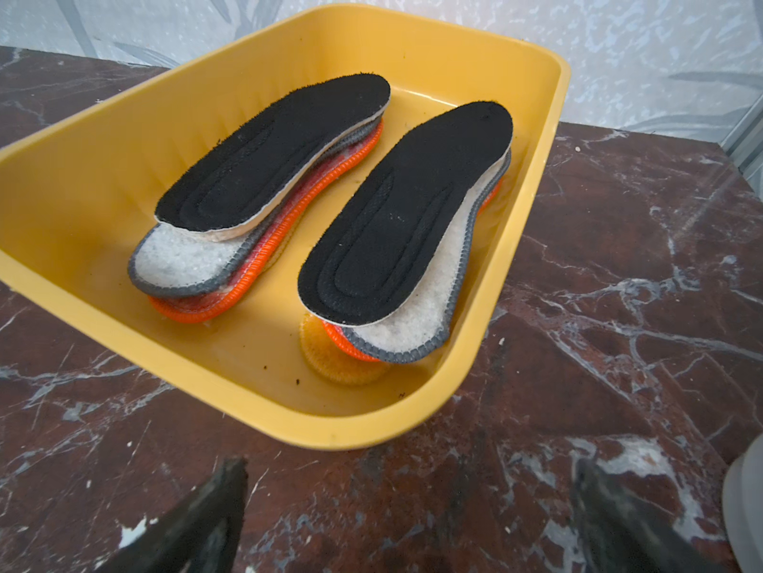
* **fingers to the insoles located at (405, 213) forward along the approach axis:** 0.136m
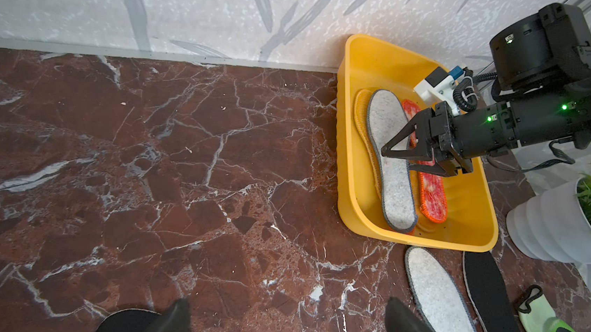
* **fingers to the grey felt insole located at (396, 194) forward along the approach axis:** 0.260m
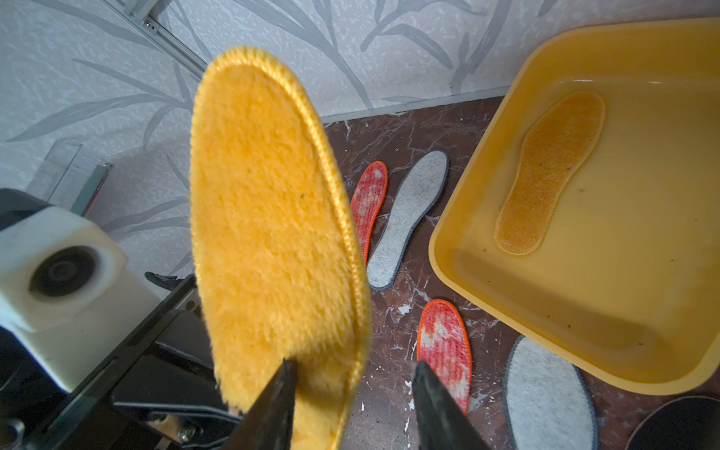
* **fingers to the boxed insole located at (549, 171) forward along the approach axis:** 0.280m
